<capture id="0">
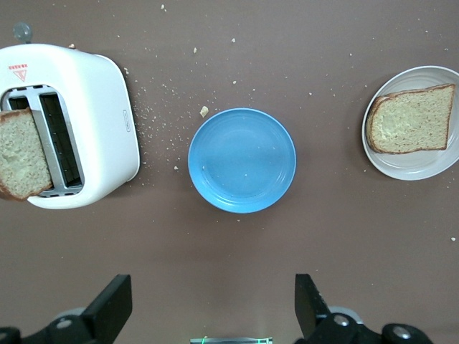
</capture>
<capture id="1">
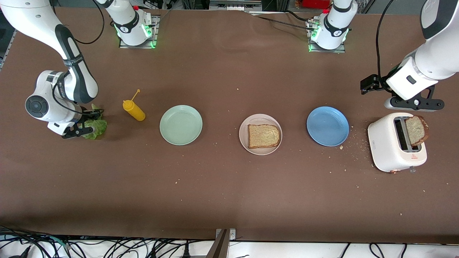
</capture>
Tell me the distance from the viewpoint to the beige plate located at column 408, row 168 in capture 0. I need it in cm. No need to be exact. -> 52 centimetres
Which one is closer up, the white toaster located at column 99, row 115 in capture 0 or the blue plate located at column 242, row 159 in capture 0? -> the white toaster
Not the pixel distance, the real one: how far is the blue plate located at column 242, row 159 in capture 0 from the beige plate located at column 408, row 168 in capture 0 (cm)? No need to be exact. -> 31 centimetres
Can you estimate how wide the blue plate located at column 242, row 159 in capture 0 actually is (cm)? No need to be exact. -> 20 centimetres
